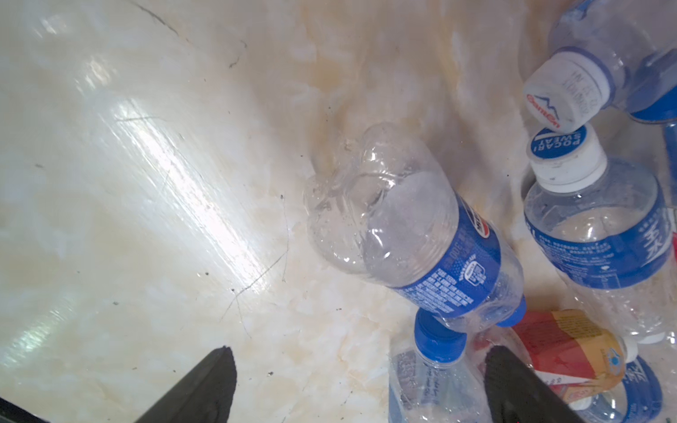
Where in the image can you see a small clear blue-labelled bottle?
[442,265]

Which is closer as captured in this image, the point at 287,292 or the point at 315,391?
the point at 287,292

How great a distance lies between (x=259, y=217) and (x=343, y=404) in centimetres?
17.9

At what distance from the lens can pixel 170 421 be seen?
71 millimetres

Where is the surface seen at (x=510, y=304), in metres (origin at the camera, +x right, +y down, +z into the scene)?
(0.093, 0.046, 0.156)

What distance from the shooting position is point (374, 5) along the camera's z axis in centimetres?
12.7

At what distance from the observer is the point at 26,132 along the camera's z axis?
127mm

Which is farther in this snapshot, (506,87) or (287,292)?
(287,292)

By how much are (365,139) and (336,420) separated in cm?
23.0

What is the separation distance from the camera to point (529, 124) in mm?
169

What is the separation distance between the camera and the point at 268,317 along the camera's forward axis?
0.196 meters

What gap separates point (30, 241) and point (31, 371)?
0.267ft

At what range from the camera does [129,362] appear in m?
0.191

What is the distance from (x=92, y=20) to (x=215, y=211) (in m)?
0.084

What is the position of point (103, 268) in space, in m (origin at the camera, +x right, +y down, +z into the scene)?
(-0.118, 0.026, 0.160)

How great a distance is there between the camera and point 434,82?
148 mm

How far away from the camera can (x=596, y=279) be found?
162 millimetres

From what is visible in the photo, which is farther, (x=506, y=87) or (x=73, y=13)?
(x=506, y=87)
